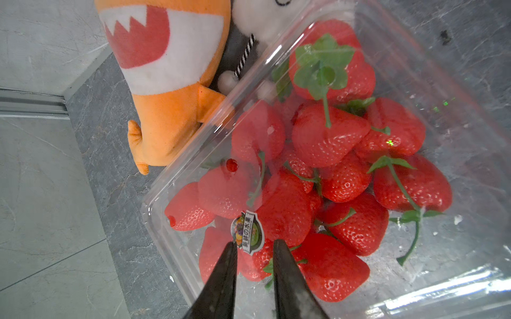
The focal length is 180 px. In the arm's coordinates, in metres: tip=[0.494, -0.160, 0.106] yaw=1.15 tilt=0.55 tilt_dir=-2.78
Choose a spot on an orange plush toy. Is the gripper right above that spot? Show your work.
Orange plush toy: at (167, 37)
Spot straight below the gripper: (262, 242)
Gap right in the image: about -0.069 m
Gap up in the image: about 0.122 m
Image right, in the arm's axes = (cos(yaw), sin(yaw)) = (cos(1.15), sin(1.15)) = (0.408, 0.913)
Image up, in the arm's axes = (-sin(yaw), cos(yaw)) = (-0.913, 0.408)
Move = gap right * image right + gap up * image up = -0.069 * (0.408, 0.913) + 0.122 * (-0.913, 0.408) = (-0.140, -0.013) m
Goal = tip + move = (0.494, -0.160) + (-0.140, -0.013) = (0.354, -0.173) m
Distance to move = sqrt((-0.140)^2 + (-0.013)^2) = 0.141 m
Lined up (within 0.02 m)? 0.141 >= 0.02, so no
